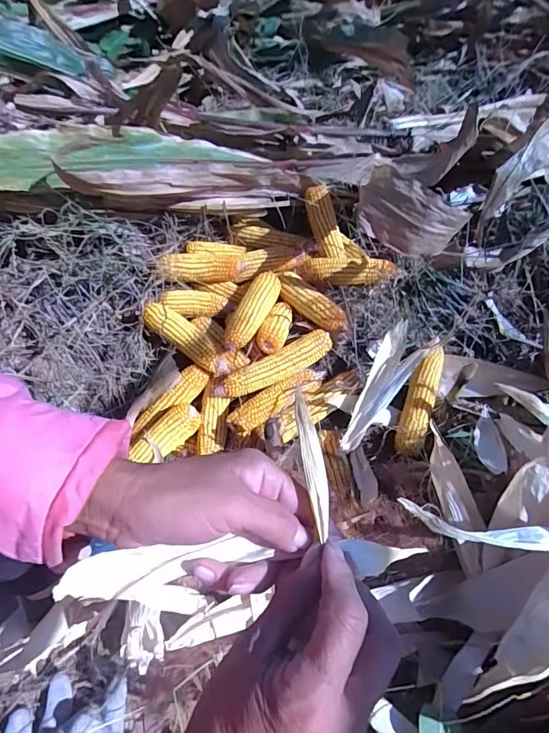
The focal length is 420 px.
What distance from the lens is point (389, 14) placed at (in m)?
1.23

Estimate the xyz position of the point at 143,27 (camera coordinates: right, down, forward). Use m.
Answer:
(-0.364, -0.937, 1.174)

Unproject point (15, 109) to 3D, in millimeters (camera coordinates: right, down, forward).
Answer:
(-492, -487, 805)

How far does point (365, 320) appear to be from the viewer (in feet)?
2.56

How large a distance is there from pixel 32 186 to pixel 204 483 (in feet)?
2.54

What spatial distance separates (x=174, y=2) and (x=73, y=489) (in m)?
1.25

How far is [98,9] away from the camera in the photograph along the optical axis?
1035mm

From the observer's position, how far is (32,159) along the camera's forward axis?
0.75 m

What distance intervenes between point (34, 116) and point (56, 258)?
0.29m

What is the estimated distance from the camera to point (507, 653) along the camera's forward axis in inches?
17.39

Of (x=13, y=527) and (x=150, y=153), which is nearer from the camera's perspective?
(x=13, y=527)

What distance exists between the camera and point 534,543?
0.47 m

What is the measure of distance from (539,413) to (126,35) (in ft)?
4.53

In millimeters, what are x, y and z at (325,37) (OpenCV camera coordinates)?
(140, -907, 1172)

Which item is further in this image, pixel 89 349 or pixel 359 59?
pixel 359 59

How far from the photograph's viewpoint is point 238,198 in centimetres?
80.6

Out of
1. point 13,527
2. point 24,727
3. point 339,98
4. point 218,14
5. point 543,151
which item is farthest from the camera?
point 339,98

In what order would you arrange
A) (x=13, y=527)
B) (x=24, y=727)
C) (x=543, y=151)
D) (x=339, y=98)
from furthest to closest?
(x=339, y=98), (x=543, y=151), (x=24, y=727), (x=13, y=527)

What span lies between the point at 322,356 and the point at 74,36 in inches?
39.27

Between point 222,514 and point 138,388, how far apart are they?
0.59 metres

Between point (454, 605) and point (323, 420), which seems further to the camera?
point (323, 420)

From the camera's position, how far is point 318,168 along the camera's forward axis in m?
0.87

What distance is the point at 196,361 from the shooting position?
73.1 cm
